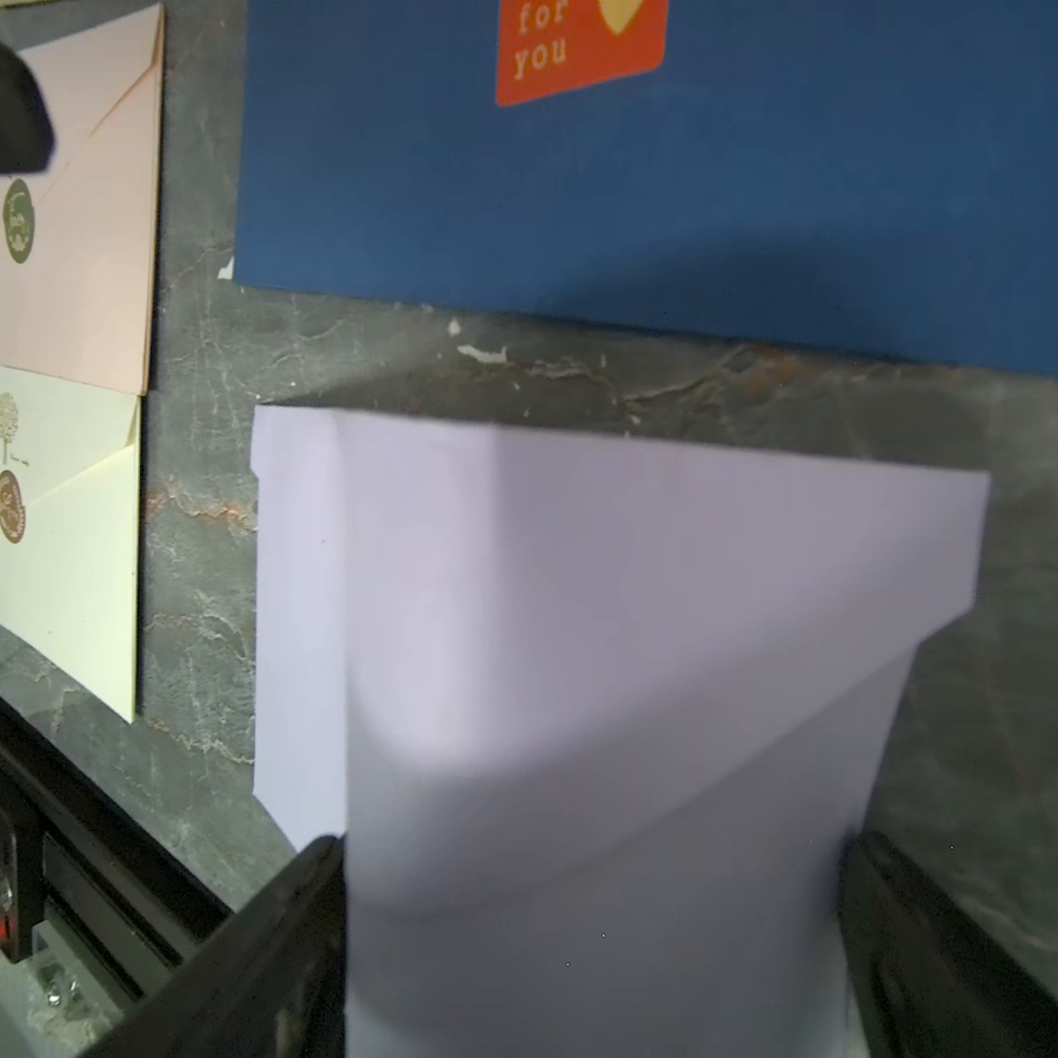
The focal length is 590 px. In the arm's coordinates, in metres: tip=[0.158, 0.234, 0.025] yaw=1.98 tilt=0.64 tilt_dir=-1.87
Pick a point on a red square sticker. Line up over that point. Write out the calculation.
Red square sticker: pixel (569, 41)
Where the gripper would land: (663, 804)
Offset right in the image ≈ -0.020 m
Offset up in the image ≈ 0.135 m
Image right, in the arm's axes = (cos(yaw), sin(yaw)) = (cos(1.98), sin(1.98)) = (-0.398, 0.917)
Image up, in the arm's axes = (-sin(yaw), cos(yaw)) = (-0.917, -0.398)
Move = offset right * image right + offset up * image up = -0.020 * (-0.398, 0.917) + 0.135 * (-0.917, -0.398) = (-0.116, -0.072) m
New position = tip + move = (0.158, 0.234) + (-0.116, -0.072) = (0.042, 0.162) m
Length of the move = sqrt((-0.116)^2 + (-0.072)^2) = 0.137 m
Lined up to begin with (within 0.02 m)? 0.137 >= 0.02, so no
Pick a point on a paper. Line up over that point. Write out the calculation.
Paper: pixel (33, 472)
Where the gripper would land: (663, 804)
Offset right in the image ≈ -0.283 m
Offset up in the image ≈ 0.062 m
Image right, in the arm's axes = (cos(yaw), sin(yaw)) = (cos(1.98), sin(1.98)) = (-0.398, 0.917)
Image up, in the arm's axes = (-sin(yaw), cos(yaw)) = (-0.917, -0.398)
Move = offset right * image right + offset up * image up = -0.283 * (-0.398, 0.917) + 0.062 * (-0.917, -0.398) = (0.056, -0.284) m
New position = tip + move = (0.158, 0.234) + (0.056, -0.284) = (0.214, -0.050) m
Length of the move = sqrt(0.056^2 + (-0.284)^2) = 0.289 m
Lined up to begin with (within 0.02 m)? 0.289 >= 0.02, so no
